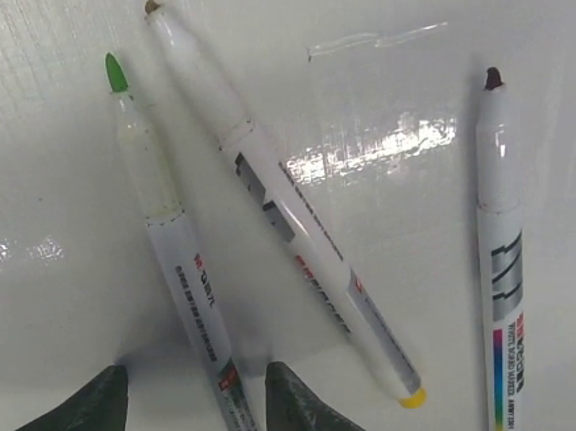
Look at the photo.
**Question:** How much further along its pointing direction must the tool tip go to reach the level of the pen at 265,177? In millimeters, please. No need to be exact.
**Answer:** 12 millimeters

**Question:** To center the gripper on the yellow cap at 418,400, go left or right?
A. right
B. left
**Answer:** A.

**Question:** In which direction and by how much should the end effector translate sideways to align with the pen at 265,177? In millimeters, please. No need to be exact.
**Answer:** 17 millimeters right

